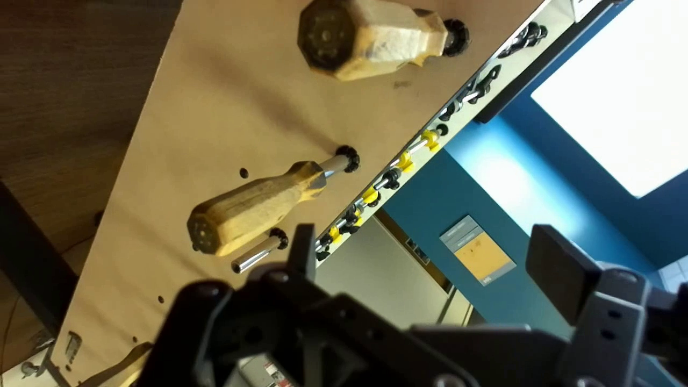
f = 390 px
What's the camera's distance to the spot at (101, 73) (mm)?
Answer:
1209
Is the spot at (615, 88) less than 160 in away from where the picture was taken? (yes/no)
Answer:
Yes
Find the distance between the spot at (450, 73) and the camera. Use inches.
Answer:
12.9
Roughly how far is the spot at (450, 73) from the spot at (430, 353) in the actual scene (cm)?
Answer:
29.2
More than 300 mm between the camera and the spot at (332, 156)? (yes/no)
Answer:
Yes
